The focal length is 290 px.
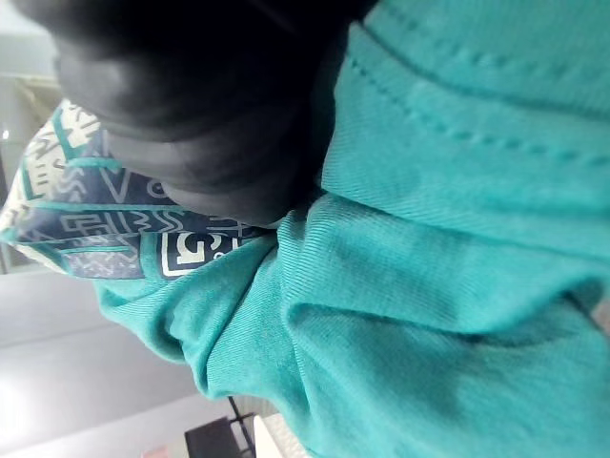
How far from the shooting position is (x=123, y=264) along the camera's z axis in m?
0.087

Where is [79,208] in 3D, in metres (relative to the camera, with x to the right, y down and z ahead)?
(-0.056, -0.008, 0.074)

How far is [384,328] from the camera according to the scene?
0.062 m

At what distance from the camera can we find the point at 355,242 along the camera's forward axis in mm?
62

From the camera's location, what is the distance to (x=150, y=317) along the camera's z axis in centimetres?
9.5

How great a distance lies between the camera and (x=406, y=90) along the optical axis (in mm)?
50

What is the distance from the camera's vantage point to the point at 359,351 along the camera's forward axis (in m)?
0.060

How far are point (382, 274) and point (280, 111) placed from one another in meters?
0.040

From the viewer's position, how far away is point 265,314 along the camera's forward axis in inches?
3.22

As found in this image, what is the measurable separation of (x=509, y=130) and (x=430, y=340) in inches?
1.63

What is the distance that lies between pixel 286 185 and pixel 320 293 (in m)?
0.027

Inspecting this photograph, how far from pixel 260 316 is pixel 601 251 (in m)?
0.072

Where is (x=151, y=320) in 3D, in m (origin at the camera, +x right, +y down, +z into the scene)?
(-0.049, 0.027, 0.096)

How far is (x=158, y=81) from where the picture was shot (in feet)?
0.156

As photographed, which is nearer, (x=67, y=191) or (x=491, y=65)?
(x=491, y=65)

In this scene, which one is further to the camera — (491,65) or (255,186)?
(255,186)

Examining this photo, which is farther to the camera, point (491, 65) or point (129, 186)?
point (129, 186)

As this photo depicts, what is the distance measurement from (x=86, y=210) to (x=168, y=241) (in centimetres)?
2.2

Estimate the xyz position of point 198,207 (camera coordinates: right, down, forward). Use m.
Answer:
(-0.025, -0.008, 0.072)

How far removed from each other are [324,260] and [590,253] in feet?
0.146

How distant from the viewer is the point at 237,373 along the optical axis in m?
0.088
